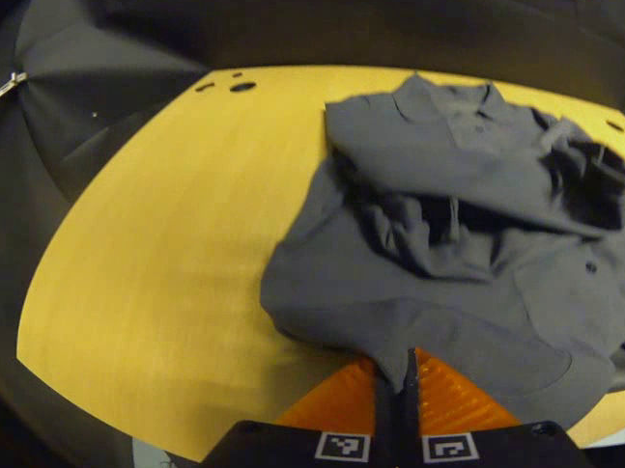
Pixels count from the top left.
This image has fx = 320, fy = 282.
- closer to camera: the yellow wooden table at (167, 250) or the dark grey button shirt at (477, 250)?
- the dark grey button shirt
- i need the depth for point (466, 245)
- 23.1 centimeters
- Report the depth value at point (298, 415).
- 9.2 centimeters
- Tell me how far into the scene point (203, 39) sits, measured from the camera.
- 53.9 centimeters
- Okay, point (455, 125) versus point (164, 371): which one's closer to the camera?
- point (164, 371)
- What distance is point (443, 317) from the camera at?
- 18.9 centimeters
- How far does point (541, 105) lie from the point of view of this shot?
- 46.8 centimeters
